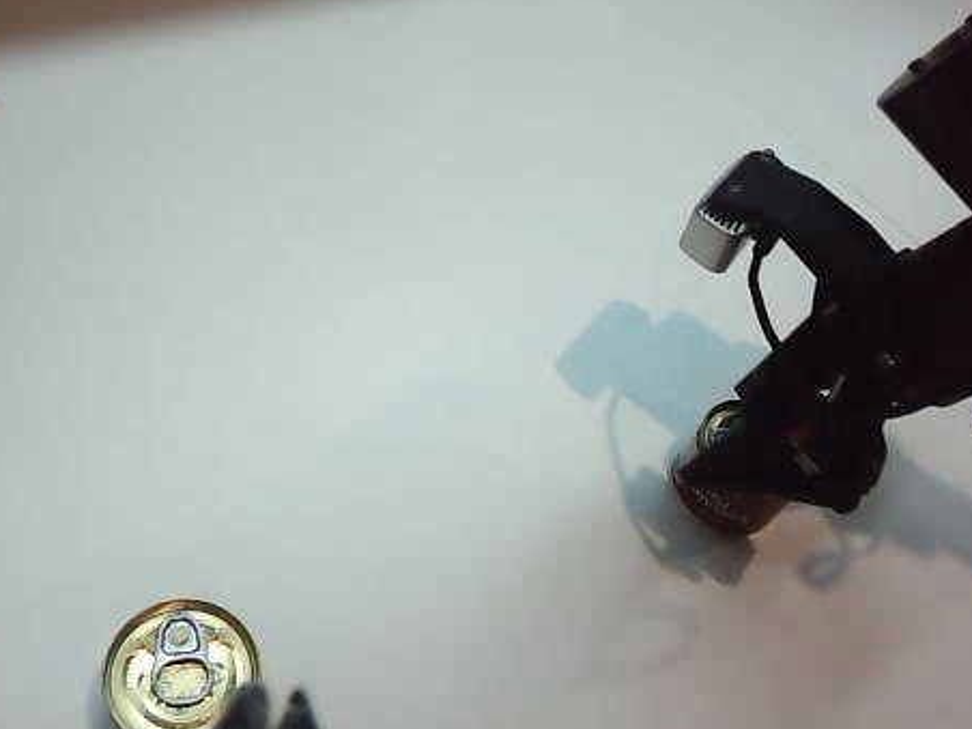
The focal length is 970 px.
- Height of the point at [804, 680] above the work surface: 0.0cm
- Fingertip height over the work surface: 28.0cm
